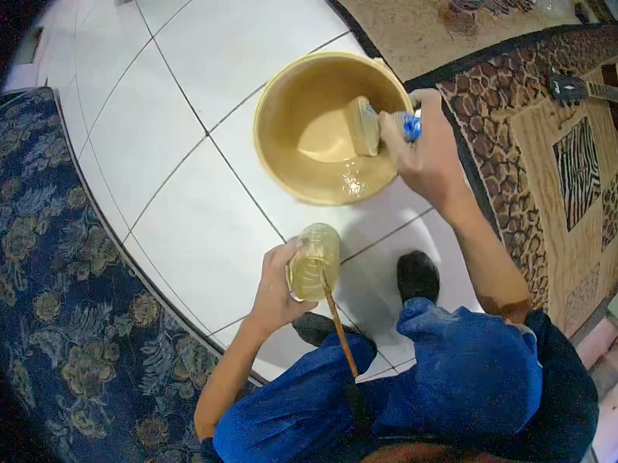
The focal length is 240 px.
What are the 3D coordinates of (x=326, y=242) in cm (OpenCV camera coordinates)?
(2.9, 1.9, 39.2)

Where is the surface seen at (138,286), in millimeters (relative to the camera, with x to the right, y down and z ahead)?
(-535, 170, 579)

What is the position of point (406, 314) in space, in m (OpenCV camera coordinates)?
(0.198, 0.175, 0.437)

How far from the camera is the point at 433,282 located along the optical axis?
1.520 ft

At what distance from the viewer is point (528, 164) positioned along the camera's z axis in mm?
380

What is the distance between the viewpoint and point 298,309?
1.184 ft

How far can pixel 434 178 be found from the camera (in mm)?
214

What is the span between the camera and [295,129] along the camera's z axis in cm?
40.6

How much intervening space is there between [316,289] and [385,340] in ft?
1.07

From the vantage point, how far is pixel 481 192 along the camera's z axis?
41.8cm

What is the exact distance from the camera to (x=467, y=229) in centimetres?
22.4

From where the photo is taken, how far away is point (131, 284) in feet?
1.83

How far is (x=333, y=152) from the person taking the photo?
43.1 cm
